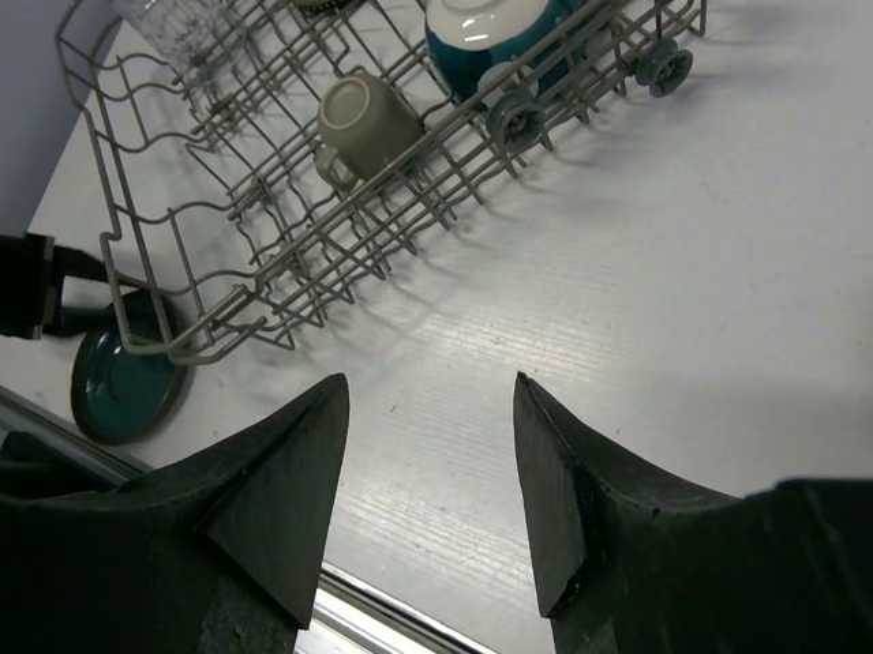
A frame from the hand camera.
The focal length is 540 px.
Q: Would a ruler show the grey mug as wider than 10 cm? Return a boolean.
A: false
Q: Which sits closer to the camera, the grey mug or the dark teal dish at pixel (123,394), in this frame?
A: Looks like the grey mug.
